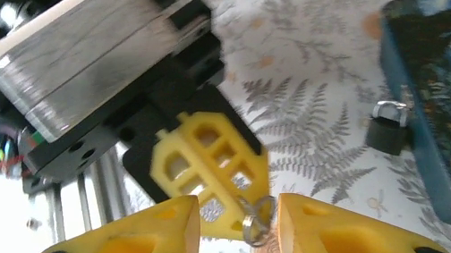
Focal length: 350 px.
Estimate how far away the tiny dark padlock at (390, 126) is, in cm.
27.4
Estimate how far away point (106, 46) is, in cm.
8.6
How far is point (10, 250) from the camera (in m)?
0.36
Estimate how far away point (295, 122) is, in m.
0.35
